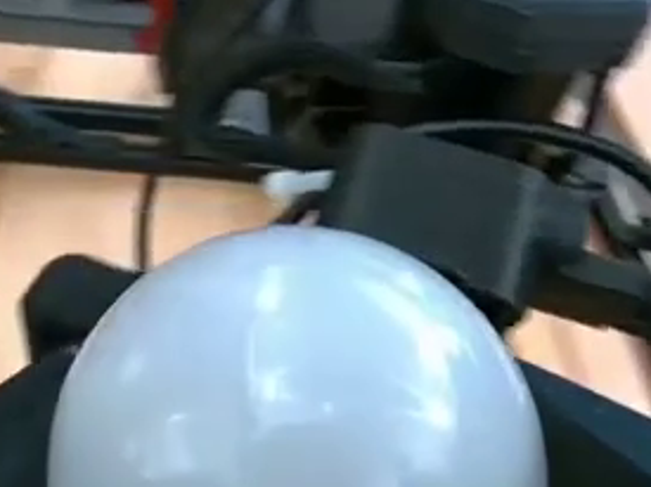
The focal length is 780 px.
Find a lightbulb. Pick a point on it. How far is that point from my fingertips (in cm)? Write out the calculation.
Where the fingertips would meet: pixel (301, 388), depth ≈ 10.9 cm
Lightbulb: pixel (289, 455), depth ≈ 7.7 cm
Ahead = object depth - fingertip depth = 7.7 - 10.9 = -3.2 cm
Right of the fingertips ≈ -0.4 cm
Down from the fingertips ≈ 0.1 cm
Total distance = √(ahead² + right² + down²) = √((-3.2)² + (-0.4)² + 0.1²) = 3.2 cm
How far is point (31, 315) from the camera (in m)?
0.213
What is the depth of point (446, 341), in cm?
8.5
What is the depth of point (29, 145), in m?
0.684
